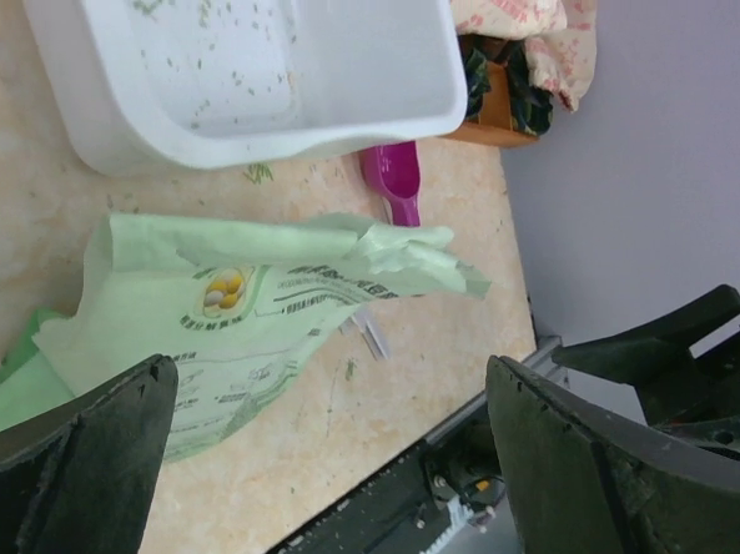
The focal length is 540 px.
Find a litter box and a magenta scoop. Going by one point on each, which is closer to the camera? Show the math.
Litter box: pixel (205, 84), depth: about 44.4 cm
Magenta scoop: pixel (388, 161), depth: about 57.9 cm
Comparison: 44.4 < 57.9
Closer: litter box
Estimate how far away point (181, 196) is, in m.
0.428
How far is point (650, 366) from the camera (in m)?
0.392
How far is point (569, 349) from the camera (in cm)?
38.8
